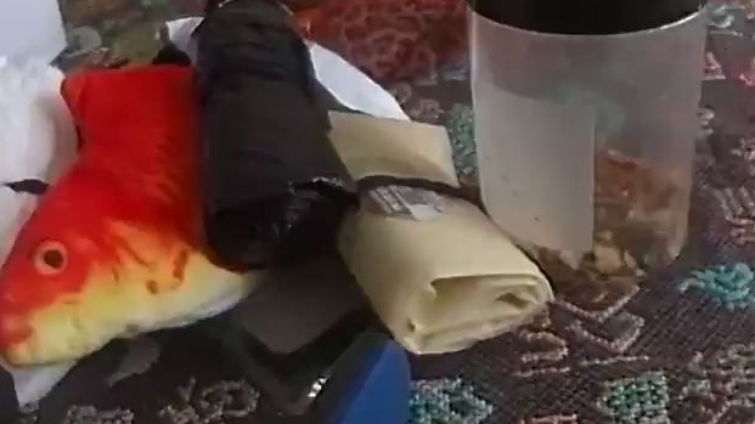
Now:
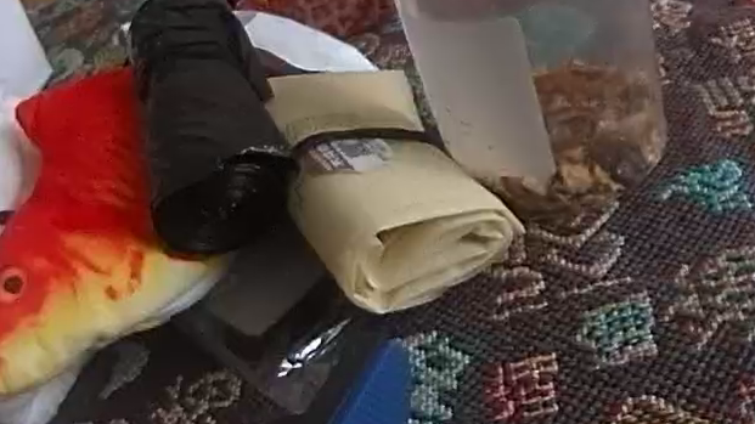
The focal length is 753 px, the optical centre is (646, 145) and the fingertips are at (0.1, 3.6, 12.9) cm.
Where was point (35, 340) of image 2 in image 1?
[70, 318]
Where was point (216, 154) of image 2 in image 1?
[286, 177]
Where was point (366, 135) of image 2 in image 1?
[420, 185]
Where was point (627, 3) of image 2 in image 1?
[677, 109]
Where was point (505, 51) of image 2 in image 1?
[573, 135]
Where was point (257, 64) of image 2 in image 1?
[319, 96]
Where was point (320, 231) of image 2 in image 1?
[371, 268]
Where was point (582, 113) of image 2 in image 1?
[614, 200]
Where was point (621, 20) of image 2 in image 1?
[666, 123]
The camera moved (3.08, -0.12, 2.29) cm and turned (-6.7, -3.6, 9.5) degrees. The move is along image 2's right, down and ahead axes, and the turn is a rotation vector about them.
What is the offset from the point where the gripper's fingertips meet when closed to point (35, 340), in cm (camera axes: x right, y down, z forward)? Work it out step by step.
Match in image 1: (70, 318)
Lens distortion: too large to triangulate
Depth ≈ 15.9 cm
Right of the camera ≈ -17.7 cm
Down from the camera ≈ 5.7 cm
Offset = (right, down, depth) - fingertips = (-17.7, 5.7, 15.9) - (0.1, 3.6, 12.9) = (-17.8, 2.1, 3.0) cm
Between the fingers? no
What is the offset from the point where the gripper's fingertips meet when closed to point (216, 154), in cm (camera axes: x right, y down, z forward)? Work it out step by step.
Match in image 1: (286, 177)
Lens distortion: too large to triangulate
Depth ≈ 19.4 cm
Right of the camera ≈ -12.6 cm
Down from the camera ≈ 0.3 cm
Offset = (right, down, depth) - fingertips = (-12.6, 0.3, 19.4) - (0.1, 3.6, 12.9) = (-12.7, -3.3, 6.5) cm
Between the fingers? no
